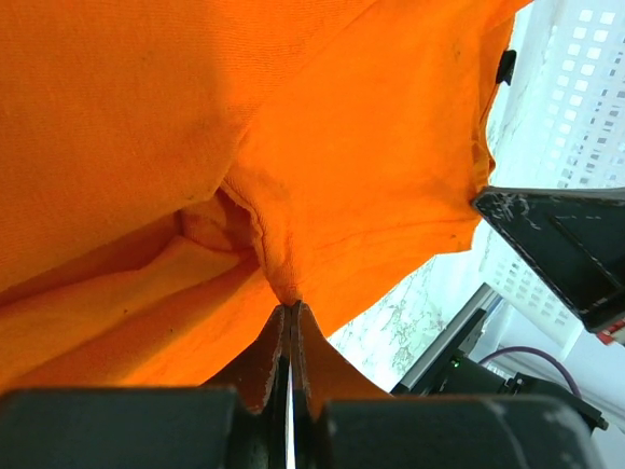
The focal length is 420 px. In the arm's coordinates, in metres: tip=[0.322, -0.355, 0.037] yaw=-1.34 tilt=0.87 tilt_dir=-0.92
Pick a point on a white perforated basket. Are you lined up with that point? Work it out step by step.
White perforated basket: pixel (567, 121)
Where the gripper would land, going straight down: (256, 293)
Offset right in the image ≈ 0.296 m
Offset up in the image ≈ 0.014 m
Image right, in the arm's axes = (cos(yaw), sin(yaw)) = (cos(-1.34), sin(-1.34)) = (0.229, -0.973)
Image up, in the arm's axes = (-sin(yaw), cos(yaw)) = (0.973, 0.229)
Move = offset right × image right + offset up × image up = 0.296 × (0.229, -0.973) + 0.014 × (0.973, 0.229) = (0.081, -0.285) m
Target = tip + move = (0.322, -0.355) + (0.081, -0.285) = (0.403, -0.640) m
Distance to move = √(0.081² + (-0.285)²) = 0.296 m
Lined up (within 0.02 m)? 0.296 ≥ 0.02, so no
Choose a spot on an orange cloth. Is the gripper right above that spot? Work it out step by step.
Orange cloth: pixel (155, 159)
Where the gripper would land, going straight down: (256, 293)
Offset right in the image ≈ -0.036 m
Offset up in the image ≈ 0.063 m
Image right, in the arm's axes = (cos(yaw), sin(yaw)) = (cos(-1.34), sin(-1.34)) = (0.229, -0.973)
Image up, in the arm's axes = (-sin(yaw), cos(yaw)) = (0.973, 0.229)
Move = offset right × image right + offset up × image up = -0.036 × (0.229, -0.973) + 0.063 × (0.973, 0.229) = (0.053, 0.049) m
Target = tip + move = (0.322, -0.355) + (0.053, 0.049) = (0.375, -0.306) m
Distance to move = √(0.053² + 0.049²) = 0.072 m
Lined up (within 0.02 m)? 0.072 ≥ 0.02, so no
